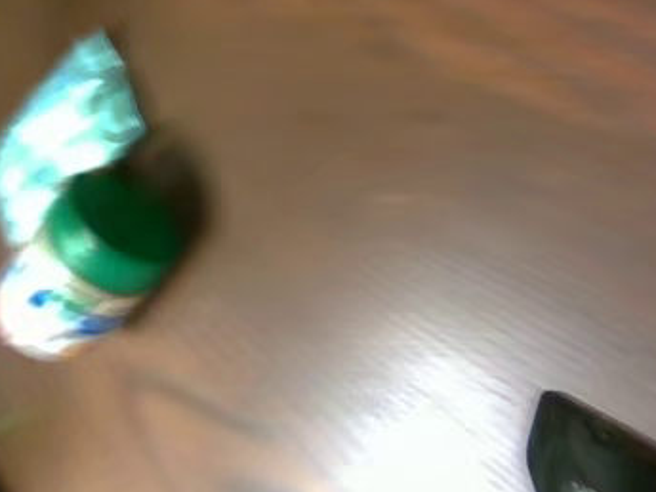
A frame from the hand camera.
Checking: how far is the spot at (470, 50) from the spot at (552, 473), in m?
0.182 m
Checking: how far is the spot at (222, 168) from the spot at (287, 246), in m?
0.055 m
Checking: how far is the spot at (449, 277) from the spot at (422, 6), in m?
0.106 m
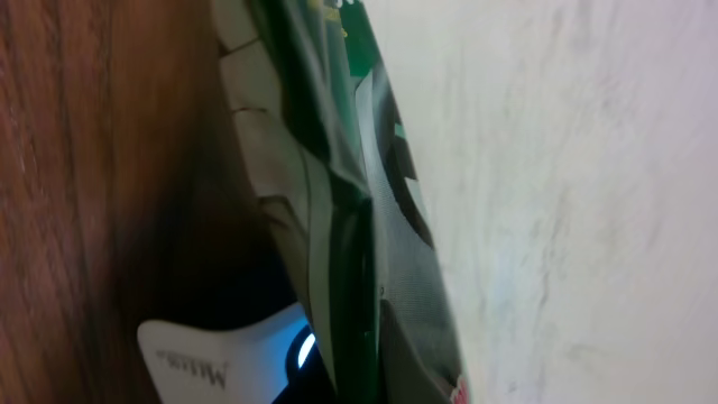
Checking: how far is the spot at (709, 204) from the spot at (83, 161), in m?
0.253 m
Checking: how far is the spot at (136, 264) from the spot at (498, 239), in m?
0.183 m
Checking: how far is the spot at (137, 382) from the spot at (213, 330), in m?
0.059 m
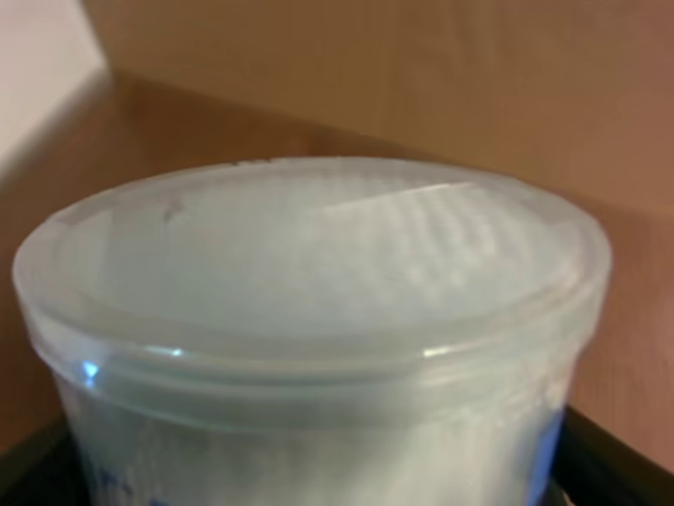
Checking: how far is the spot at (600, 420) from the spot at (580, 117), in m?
0.294 m
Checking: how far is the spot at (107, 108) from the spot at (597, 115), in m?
0.597 m
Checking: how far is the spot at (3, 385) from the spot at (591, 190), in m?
0.641 m
